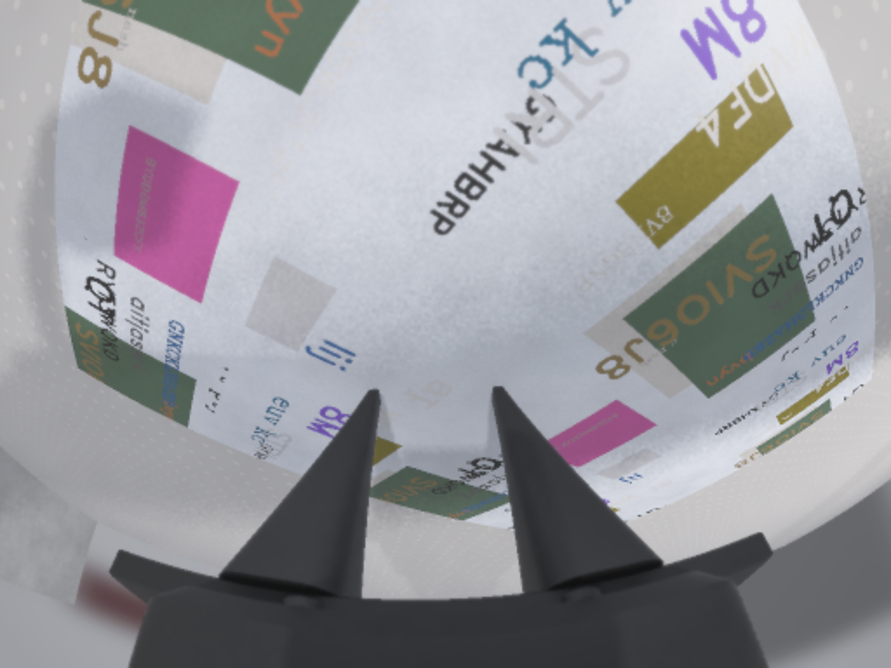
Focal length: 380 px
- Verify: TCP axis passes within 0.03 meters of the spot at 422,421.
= yes
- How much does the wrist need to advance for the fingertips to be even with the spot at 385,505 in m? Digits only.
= 0.028
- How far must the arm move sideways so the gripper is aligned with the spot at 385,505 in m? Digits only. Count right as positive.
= -0.025
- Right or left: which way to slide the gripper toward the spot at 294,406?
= left
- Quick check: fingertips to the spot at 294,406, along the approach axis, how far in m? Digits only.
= 0.007
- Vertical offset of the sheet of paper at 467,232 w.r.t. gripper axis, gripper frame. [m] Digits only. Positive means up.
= 0.046
